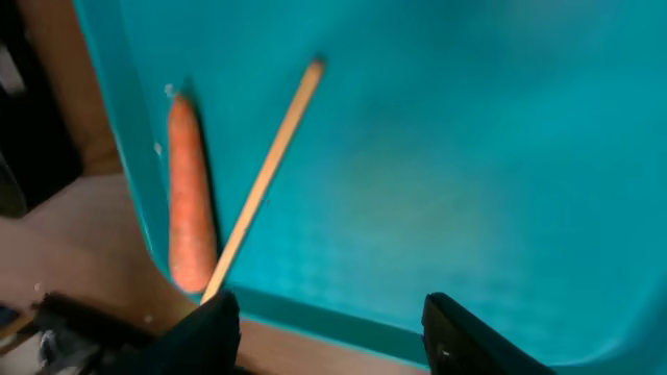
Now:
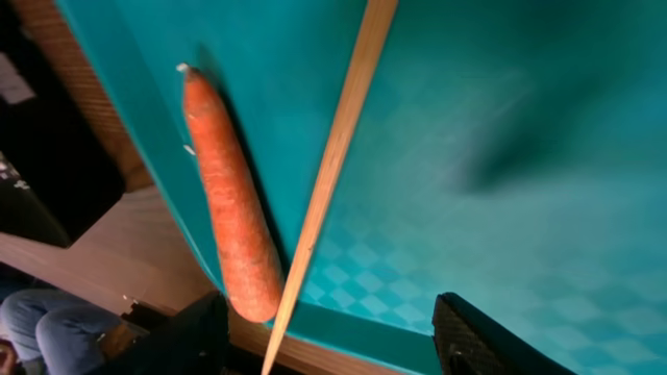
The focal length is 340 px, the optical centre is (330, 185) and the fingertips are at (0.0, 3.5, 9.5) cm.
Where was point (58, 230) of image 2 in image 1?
[21, 197]
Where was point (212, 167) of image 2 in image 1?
[181, 164]
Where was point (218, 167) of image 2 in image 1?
[185, 165]
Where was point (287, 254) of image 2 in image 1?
[222, 238]
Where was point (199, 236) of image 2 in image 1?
[151, 219]
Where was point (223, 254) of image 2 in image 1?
[174, 231]
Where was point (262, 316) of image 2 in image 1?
[196, 284]
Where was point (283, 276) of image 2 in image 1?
[217, 255]
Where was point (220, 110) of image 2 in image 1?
[193, 124]
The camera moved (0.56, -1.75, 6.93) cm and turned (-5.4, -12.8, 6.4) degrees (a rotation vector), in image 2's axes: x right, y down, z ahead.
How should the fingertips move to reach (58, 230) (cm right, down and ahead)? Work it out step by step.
In image 1: (21, 197)
Lens distortion: small
Corrected for the turn = (21, 197) rotated by (5.4, 12.8, -6.4) degrees = (139, 191)
Parallax in x = 139 - 58 = 81 px
Pixels from centre = 139 - 330 = -191 px
Depth = (focal length · move right - pixels from centre · move ahead) / parallax = (340 · 0.56 - (-191) · 6.93) / 81 = (190.4 - (-1323.63)) / 81 = 1514.03 / 81 = 18.7 cm
Right of the camera ≈ -15.2 cm
Down from the camera ≈ 2.5 cm
Offset = (right, down, depth) - fingertips = (-15.2, 2.5, 18.7) - (0.0, 3.5, 9.5) = (-15.2, -1.0, 9.2) cm
If I closed now, would that point be between the fingertips? no
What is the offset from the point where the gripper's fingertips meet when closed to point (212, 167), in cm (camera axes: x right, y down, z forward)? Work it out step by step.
In image 1: (181, 164)
Lens distortion: small
Corrected for the turn = (181, 164) rotated by (5.4, 12.8, -6.4) degrees = (261, 146)
Parallax in x = 261 - 212 = 49 px
Pixels from centre = 261 - 330 = -69 px
Depth = (focal length · move right - pixels from centre · move ahead) / parallax = (340 · 0.56 - (-69) · 6.93) / 49 = (190.4 - (-478.17)) / 49 = 668.57 / 49 = 13.6 cm
Right of the camera = (x - centre x) · depth / focal length = (212 - 330) · 13.6 / 340 = -4.7 cm
Down from the camera = (y - centre y) · depth / focal length = (167 - 185) · 13.6 / 340 = -0.7 cm
Offset = (right, down, depth) - fingertips = (-4.7, -0.7, 13.6) - (0.0, 3.5, 9.5) = (-4.7, -4.2, 4.1) cm
If I closed now, would that point be between the fingertips? no
